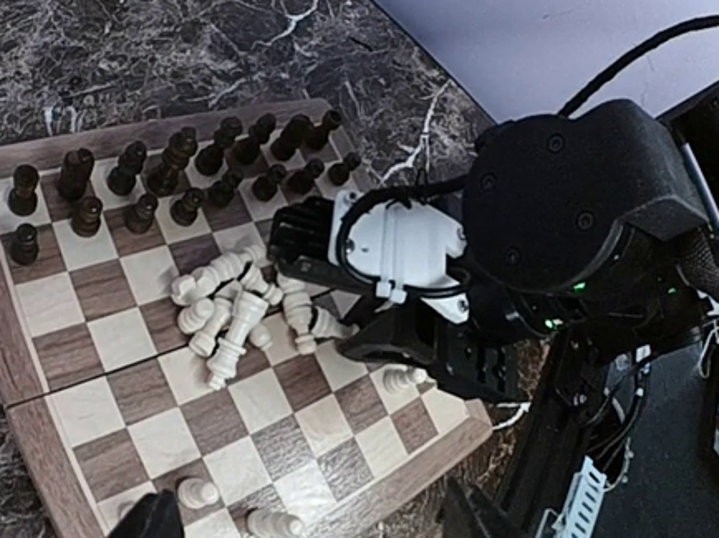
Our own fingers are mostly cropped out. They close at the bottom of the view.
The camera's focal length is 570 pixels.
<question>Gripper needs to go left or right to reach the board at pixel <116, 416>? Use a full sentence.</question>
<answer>The side of the gripper that the board at pixel <116, 416> is on is the left.</answer>
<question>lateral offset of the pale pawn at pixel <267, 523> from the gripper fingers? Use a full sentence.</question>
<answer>To be in line with the pale pawn at pixel <267, 523>, the fingertips should slide 0.8 inches to the left.</answer>
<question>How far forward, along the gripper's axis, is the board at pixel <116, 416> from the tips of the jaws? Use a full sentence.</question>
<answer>Measured along the approach axis, the fingertips are short of the board at pixel <116, 416> by 5.4 inches.</answer>
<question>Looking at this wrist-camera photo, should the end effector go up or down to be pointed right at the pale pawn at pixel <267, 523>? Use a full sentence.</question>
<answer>Judging by the wrist camera, the tool tip reaches alignment with the pale pawn at pixel <267, 523> by moving down.</answer>
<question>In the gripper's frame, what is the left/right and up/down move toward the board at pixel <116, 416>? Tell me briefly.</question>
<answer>It's 3.7 inches to the left and 4.4 inches down.</answer>
